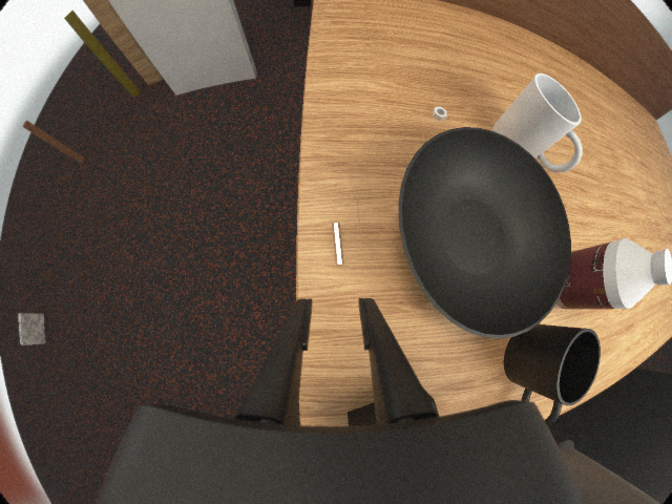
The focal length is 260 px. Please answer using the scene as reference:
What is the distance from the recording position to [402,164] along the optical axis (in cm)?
25.8

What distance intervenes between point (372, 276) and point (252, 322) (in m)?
0.982

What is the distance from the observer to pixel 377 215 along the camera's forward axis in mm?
248

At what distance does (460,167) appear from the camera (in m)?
0.238

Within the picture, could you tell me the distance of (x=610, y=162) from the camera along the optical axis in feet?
0.883

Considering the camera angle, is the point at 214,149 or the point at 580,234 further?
the point at 214,149

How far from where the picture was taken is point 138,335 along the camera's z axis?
3.485ft

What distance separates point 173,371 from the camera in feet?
3.400

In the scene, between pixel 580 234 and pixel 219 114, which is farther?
pixel 219 114

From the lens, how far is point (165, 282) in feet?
3.641

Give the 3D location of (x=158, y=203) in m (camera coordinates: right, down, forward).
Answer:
(-0.995, -0.273, 1.180)

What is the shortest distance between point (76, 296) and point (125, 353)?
0.632m

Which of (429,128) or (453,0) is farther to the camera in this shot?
(453,0)

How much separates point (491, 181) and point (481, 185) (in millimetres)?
14

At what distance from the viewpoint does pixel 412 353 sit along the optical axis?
227mm

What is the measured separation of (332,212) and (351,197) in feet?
0.080

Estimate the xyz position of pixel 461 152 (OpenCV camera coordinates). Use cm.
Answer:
(12.8, -10.2, 22.8)

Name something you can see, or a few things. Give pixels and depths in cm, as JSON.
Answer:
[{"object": "nut", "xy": [438, 111], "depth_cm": 26.8}, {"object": "bowl", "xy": [484, 232], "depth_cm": 24.1}, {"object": "mug", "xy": [544, 363], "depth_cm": 15.9}, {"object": "bottle", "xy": [609, 275], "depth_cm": 13.4}]
